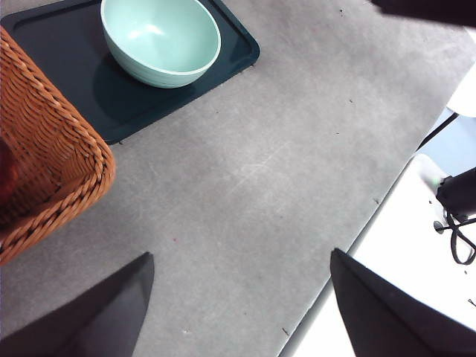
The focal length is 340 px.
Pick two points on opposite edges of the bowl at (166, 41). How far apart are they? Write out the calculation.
Real span ≈ 11.5 cm
Opposite edges: (107, 44), (220, 44)
Span in the image = 220 − 107 = 113 px
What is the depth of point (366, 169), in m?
0.47
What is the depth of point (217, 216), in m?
0.35
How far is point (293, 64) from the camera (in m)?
0.49
